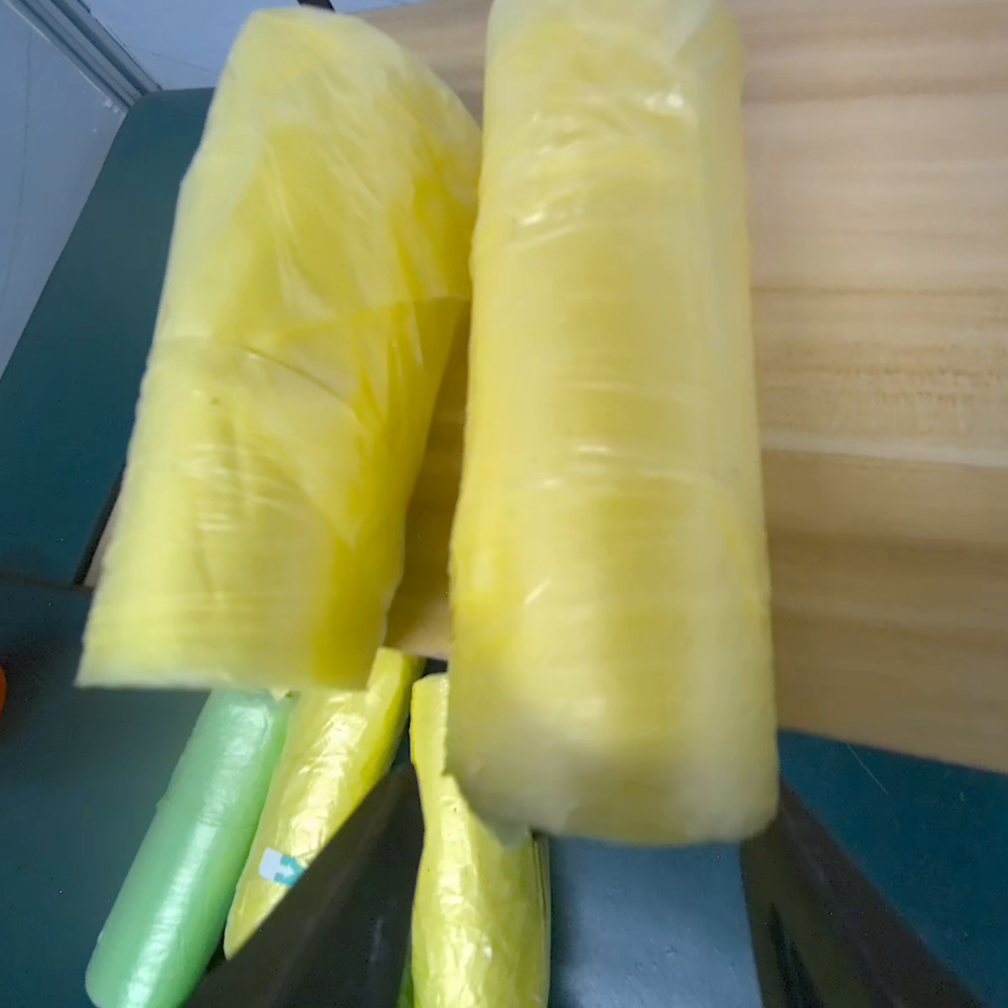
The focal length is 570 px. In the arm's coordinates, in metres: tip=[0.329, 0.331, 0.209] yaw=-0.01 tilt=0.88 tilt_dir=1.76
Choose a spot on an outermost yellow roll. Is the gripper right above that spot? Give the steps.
Outermost yellow roll: pixel (313, 302)
Spot straight below the gripper: (591, 824)
Offset right in the image ~ -0.047 m
Offset up in the image ~ 0.086 m
Image right, in the arm's axes = (cos(yaw), sin(yaw)) = (cos(-0.01), sin(-0.01)) = (1.000, -0.010)
Image up, in the arm's axes = (-sin(yaw), cos(yaw)) = (0.010, 1.000)
Move = offset right * image right + offset up * image up = -0.047 * (1.000, -0.010) + 0.086 * (0.010, 1.000) = (-0.046, 0.086) m
Target = tip + move = (0.329, 0.331) + (-0.046, 0.086) = (0.283, 0.417) m
Length of the move = sqrt((-0.046)**2 + 0.086**2) = 0.098 m
Lined up (within 0.02 m)? 0.098 >= 0.02, so no
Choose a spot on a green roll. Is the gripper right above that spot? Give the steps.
Green roll: pixel (168, 915)
Spot straight below the gripper: (591, 824)
Offset right in the image ~ -0.228 m
Offset up in the image ~ -0.056 m
Image right, in the arm's axes = (cos(yaw), sin(yaw)) = (cos(-0.01), sin(-0.01)) = (1.000, -0.010)
Image up, in the arm's axes = (-sin(yaw), cos(yaw)) = (0.010, 1.000)
Move = offset right * image right + offset up * image up = -0.228 * (1.000, -0.010) + (-0.056) * (0.010, 1.000) = (-0.229, -0.054) m
Target = tip + move = (0.329, 0.331) + (-0.229, -0.054) = (0.100, 0.277) m
Length of the move = sqrt((-0.229)**2 + (-0.054)**2) = 0.235 m
Lined up (within 0.02 m)? 0.235 >= 0.02, so no
